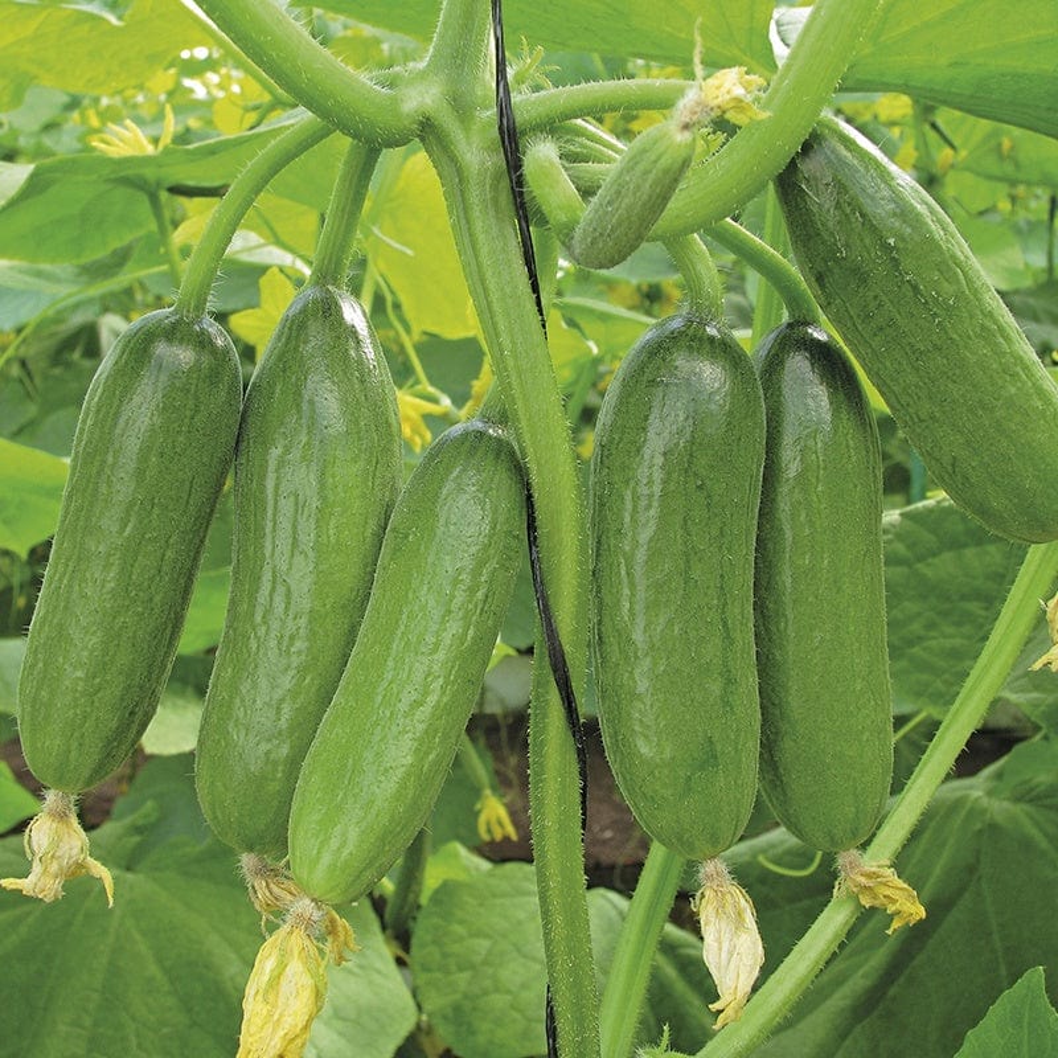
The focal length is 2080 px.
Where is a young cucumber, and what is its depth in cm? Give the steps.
Position in the image: (295, 560)
Opposite edges: (244, 849), (347, 294)
Apparent size = sqrt((347 - 244)^2 + (849 - 294)^2) = 564 px
Real size: about 11.5 cm
Distance from the camera = focal length * real size / apparent size = 2080 * 11.5 / 564 = 42.4 cm
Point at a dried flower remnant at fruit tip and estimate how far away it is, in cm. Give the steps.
Position in the image: (728, 939)
Opposite edges: (717, 858), (737, 1020)
Apparent size = sqrt((737 - 717)^2 + (1020 - 858)^2) = 163 px
Real size: about 3.2 cm
Distance from the camera = focal length * real size / apparent size = 2080 * 3.2 / 163 = 40.8 cm
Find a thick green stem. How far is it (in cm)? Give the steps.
Position in the image: (238, 210)
Opposite edges: (175, 306), (304, 118)
Apparent size = sqrt((304 - 175)^2 + (306 - 118)^2) = 228 px
Real size: about 4.8 cm
Distance from the camera = focal length * real size / apparent size = 2080 * 4.8 / 228 = 43.8 cm
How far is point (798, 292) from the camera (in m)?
0.444
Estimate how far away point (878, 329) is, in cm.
41.7
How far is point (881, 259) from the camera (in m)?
0.414
